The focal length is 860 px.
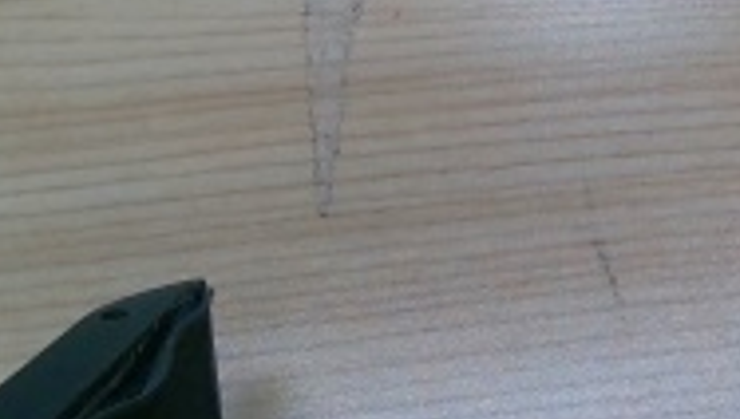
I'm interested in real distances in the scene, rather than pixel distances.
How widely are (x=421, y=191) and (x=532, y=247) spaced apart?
0.017 m

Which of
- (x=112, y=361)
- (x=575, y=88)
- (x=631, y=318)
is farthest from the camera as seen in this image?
(x=575, y=88)

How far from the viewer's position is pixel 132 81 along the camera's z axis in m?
0.137

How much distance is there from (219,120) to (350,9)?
0.090 ft

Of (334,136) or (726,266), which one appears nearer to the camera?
(726,266)

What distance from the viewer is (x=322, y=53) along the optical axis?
0.135 meters

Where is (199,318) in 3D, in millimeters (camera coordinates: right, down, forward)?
(-16, 11, 88)

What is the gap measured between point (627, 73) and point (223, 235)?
62 mm

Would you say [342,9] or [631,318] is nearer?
[631,318]

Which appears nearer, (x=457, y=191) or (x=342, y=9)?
(x=457, y=191)

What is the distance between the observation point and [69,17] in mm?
146

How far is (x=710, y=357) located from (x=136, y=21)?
100mm

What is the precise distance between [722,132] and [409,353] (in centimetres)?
5.5

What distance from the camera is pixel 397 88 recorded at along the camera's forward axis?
5.09 inches

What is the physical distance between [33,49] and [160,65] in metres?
0.020

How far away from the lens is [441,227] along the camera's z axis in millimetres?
116

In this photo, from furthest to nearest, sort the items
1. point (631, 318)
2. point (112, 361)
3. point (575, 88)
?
point (575, 88)
point (631, 318)
point (112, 361)

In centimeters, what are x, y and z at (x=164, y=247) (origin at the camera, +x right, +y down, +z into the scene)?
(-2.7, 0.5, 12.0)

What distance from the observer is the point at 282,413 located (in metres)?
0.106

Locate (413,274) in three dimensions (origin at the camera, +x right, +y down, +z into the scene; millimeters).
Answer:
(6, 9, 113)

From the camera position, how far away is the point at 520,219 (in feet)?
0.376

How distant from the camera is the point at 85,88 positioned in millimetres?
138

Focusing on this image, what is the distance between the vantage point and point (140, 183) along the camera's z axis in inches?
4.99
